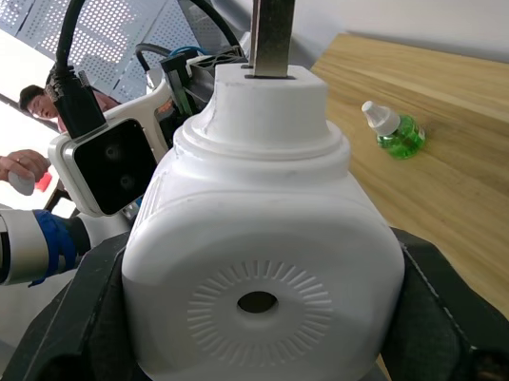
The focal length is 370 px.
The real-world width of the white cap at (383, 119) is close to 2.6 centimeters.
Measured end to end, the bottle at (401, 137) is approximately 7.8 centimeters.
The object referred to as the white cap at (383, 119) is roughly 4.4 centimeters long.
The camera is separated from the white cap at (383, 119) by 39.2 centimeters.
